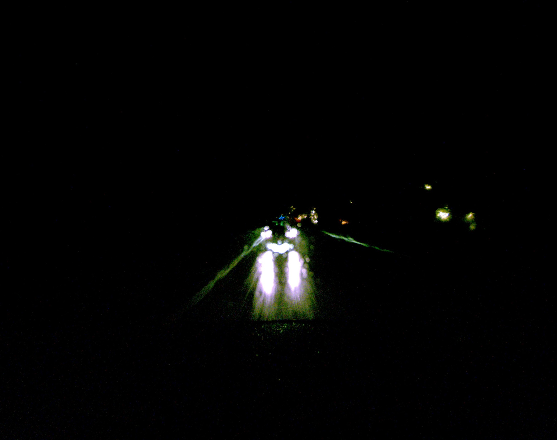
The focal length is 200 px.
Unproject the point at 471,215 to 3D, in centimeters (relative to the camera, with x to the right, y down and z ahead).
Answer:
(6901, -255, 7044)

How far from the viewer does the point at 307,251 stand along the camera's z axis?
10226mm

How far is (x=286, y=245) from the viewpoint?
10.7 m

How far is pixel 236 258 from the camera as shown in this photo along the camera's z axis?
8.15m

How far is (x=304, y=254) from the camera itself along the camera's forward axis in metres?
9.17

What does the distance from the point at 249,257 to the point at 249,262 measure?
1.26 meters

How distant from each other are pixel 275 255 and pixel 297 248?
1471mm

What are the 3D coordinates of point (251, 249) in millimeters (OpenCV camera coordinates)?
(-1583, 1519, 11009)

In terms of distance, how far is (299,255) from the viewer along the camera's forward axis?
9108mm

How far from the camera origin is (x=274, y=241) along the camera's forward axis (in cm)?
1065

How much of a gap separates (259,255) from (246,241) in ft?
14.1

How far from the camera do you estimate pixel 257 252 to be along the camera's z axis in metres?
10.3

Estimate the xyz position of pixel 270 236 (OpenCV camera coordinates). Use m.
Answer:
(-0.50, 0.82, 11.07)

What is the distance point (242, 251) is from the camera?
9952 mm

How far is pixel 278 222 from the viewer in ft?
40.6
